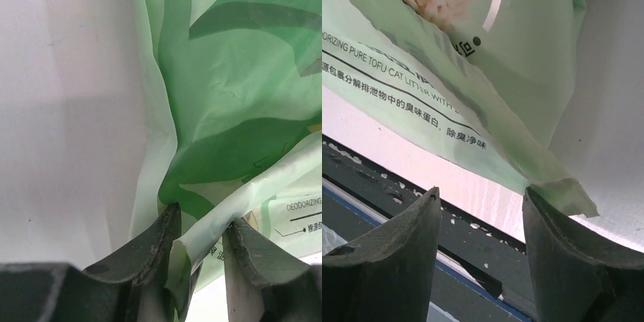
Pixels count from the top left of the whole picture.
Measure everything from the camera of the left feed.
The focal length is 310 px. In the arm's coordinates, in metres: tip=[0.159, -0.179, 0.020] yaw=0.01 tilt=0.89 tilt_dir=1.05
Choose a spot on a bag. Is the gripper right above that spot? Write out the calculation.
Bag: at (271, 100)
Going straight down, the gripper lands at: (200, 210)
Error right in the image: about 0.018 m
Error up in the image: about 0.050 m
Image right, in the arm's axes = (cos(yaw), sin(yaw)) = (cos(0.01), sin(0.01)) = (1.000, 0.010)
Image up, in the arm's axes = (-sin(yaw), cos(yaw)) = (-0.010, 1.000)
Move = error right * image right + error up * image up = 0.018 * (1.000, 0.010) + 0.050 * (-0.010, 1.000) = (0.017, 0.050) m
New position = tip + move = (0.159, -0.179) + (0.017, 0.050) = (0.176, -0.129) m
Length of the move = sqrt(0.017^2 + 0.050^2) = 0.053 m
Lined up (within 0.02 m)? 0.053 >= 0.02, so no
